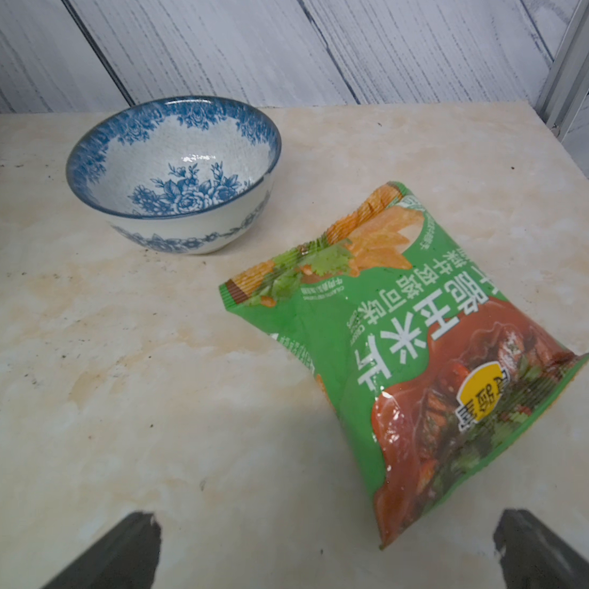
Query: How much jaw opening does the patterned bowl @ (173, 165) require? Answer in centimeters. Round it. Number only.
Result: 12
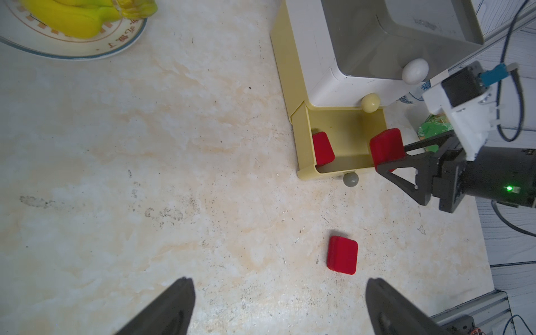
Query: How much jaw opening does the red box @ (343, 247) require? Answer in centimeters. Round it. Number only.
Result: 5
